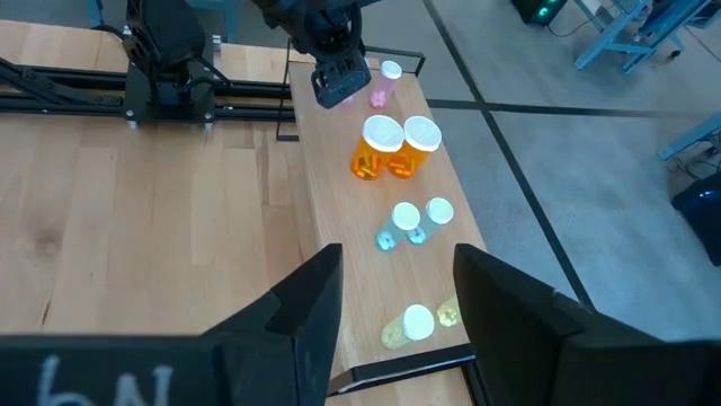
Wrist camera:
Q1. Determine which of the orange bottle at column 381, row 141 and the yellowish bottle at column 409, row 328 is farther from the gripper's fingertips and name it.
A1. orange bottle

Q2. To get the yellowish bottle at column 409, row 328 to the pink bottle at column 391, row 71, which way does it have to go in the frame: down or up?
A2. up

Q3. is the yellowish bottle at column 409, row 328 closer to the camera than the pink bottle at column 391, row 71 or farther? one word please
A3. closer

